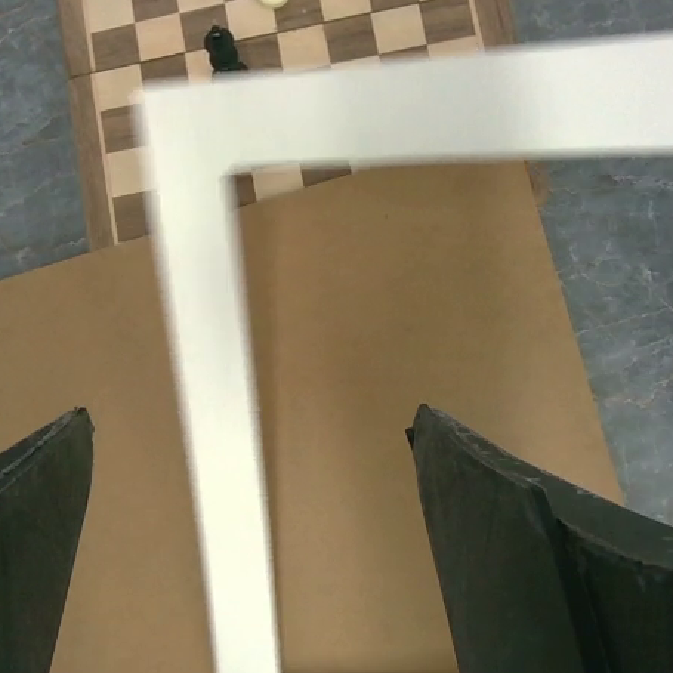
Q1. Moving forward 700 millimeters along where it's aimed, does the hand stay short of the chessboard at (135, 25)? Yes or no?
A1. No.

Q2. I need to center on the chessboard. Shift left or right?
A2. left

